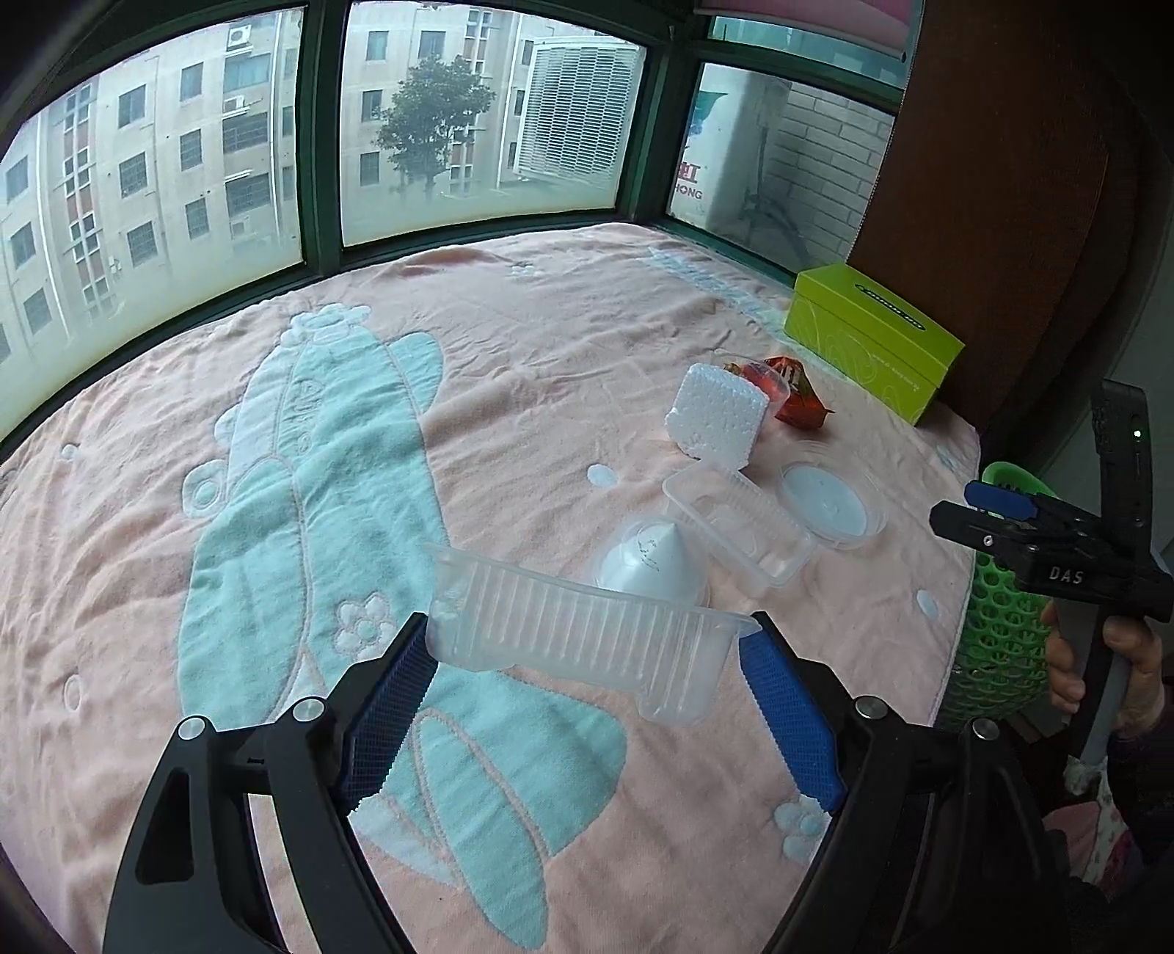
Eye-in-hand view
1. For a grab at the centre of this view, which way should the robot correct to get the lime-green box @ (x=850, y=319), left or right?
Right.
2. Which vertical rule-of-thirds line is the lime-green box @ (x=850, y=319) farther from: right or left?
Left.
